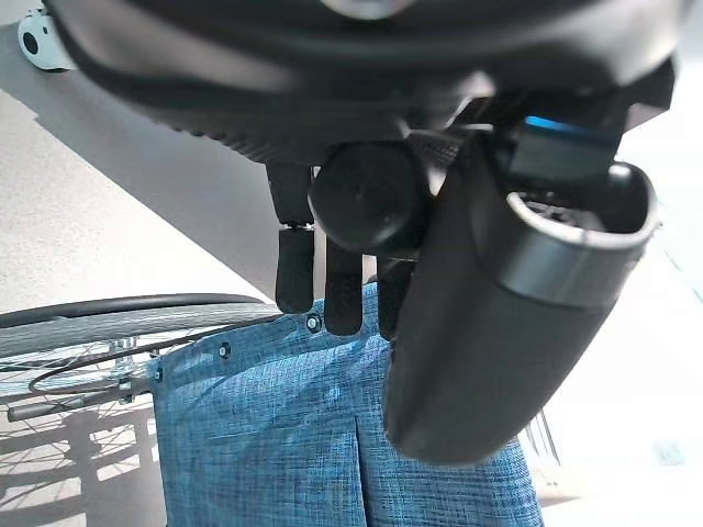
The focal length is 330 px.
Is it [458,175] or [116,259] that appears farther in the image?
[116,259]

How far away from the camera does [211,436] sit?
22.7cm

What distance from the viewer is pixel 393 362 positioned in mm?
81

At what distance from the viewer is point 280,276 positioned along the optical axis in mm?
137

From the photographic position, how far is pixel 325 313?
137mm

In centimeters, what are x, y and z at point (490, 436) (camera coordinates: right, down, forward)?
(2.5, 3.4, 7.0)

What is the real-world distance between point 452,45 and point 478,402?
5.9 centimetres

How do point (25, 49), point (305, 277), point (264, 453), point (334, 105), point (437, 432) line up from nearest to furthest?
point (334, 105) → point (437, 432) → point (305, 277) → point (264, 453) → point (25, 49)

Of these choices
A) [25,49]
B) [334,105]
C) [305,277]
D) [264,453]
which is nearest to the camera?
[334,105]

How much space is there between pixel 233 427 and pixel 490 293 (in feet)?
0.713

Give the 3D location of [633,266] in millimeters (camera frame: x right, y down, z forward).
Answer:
(40, -1, 51)

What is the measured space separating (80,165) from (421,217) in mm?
923

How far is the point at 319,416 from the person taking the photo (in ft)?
0.601

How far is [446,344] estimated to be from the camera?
2.45 inches

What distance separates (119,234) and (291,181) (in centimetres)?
80.5

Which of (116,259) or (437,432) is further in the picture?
(116,259)

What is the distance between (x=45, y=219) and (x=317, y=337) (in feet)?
2.414

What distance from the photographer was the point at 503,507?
149mm

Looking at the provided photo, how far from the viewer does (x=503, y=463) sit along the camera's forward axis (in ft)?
0.481

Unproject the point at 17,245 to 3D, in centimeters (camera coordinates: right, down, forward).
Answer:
(-61.9, -5.3, 57.8)

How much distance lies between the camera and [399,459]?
0.162 m

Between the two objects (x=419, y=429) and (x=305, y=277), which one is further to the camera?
(x=305, y=277)

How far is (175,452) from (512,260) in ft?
0.966
